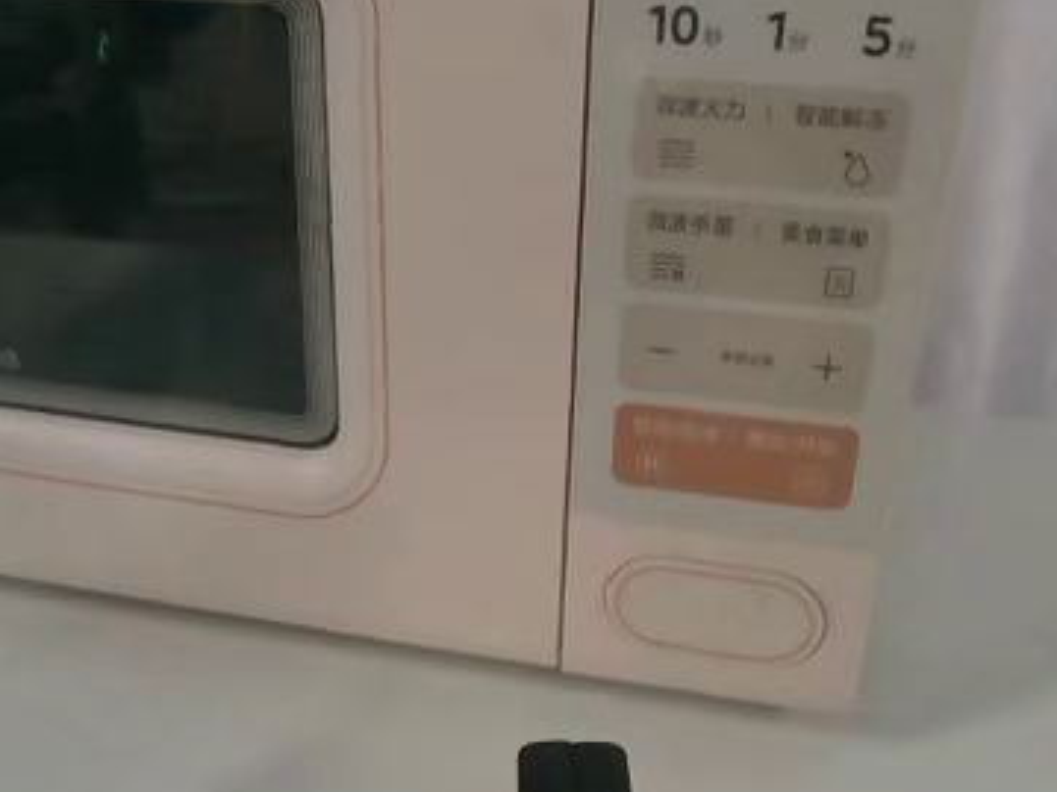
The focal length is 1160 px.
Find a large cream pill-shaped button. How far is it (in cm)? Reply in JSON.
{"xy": [702, 607], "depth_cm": 30.8}
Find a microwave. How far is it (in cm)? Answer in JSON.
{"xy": [290, 151], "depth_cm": 28.6}
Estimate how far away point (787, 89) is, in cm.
24.9
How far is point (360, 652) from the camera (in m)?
0.353
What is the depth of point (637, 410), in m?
0.288
